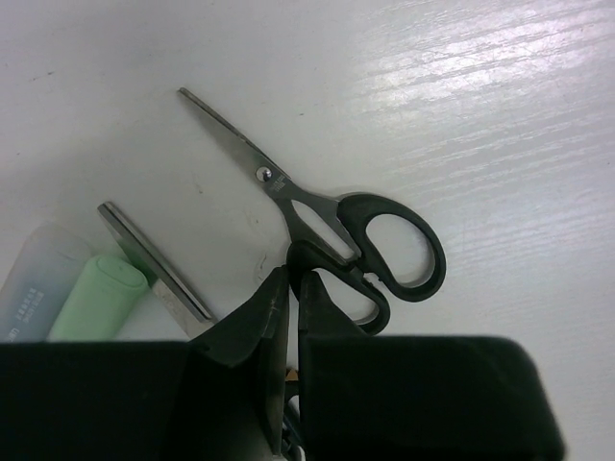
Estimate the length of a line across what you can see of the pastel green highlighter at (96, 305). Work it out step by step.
True span ~ 2.2 cm
Edges: (72, 292), (124, 320)
Span in the image = sqrt((124 - 72)**2 + (320 - 292)**2) = 59 px
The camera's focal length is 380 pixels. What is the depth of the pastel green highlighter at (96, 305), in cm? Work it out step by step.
Distance from the camera = focal length * true span / span in the image = 380 * 2.2 / 59 = 14.2 cm
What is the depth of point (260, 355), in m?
0.071
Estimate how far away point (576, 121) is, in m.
0.123
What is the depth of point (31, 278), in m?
0.141
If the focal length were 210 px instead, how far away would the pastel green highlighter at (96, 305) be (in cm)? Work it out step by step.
Distance from the camera = focal length * true span / span in the image = 210 * 2.2 / 59 = 7.8 cm
